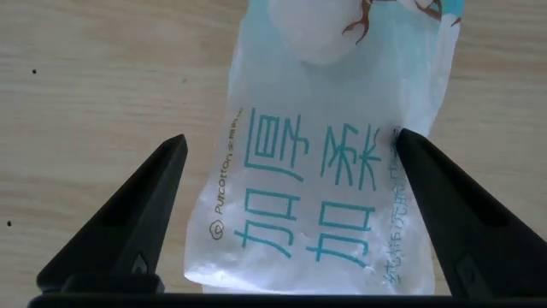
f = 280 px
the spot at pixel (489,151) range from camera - 17.2 centimetres
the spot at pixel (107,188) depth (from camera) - 18.6 centimetres
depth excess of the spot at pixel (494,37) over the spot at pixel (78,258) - 10.8 centimetres
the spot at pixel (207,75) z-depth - 18.6 centimetres
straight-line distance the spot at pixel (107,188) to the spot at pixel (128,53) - 9.3 centimetres
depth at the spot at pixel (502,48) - 17.5 centimetres
